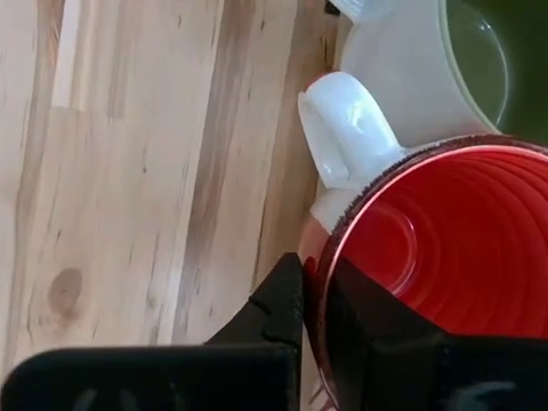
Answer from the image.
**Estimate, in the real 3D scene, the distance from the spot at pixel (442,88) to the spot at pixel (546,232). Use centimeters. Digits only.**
5.5

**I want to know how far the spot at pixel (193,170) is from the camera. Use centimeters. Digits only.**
22.8

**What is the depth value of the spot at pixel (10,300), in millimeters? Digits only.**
216

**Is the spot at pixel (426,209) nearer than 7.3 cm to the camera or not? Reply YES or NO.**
NO.

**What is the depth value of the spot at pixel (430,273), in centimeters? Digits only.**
14.7

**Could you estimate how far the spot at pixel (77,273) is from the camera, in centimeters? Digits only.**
22.1

